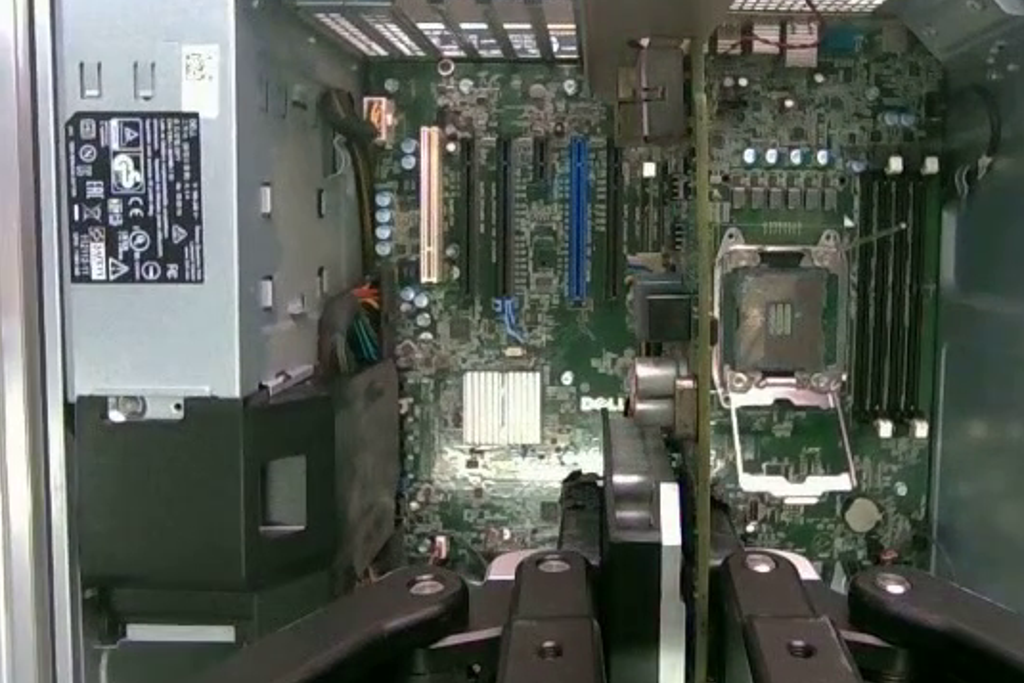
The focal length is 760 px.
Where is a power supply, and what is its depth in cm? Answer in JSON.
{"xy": [148, 226], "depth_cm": 27.9}
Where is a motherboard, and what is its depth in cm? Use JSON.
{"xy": [492, 305], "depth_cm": 42.2}
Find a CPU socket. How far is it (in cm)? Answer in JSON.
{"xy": [778, 362], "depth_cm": 43.0}
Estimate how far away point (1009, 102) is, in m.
0.356
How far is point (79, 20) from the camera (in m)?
0.275
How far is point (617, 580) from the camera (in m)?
0.110
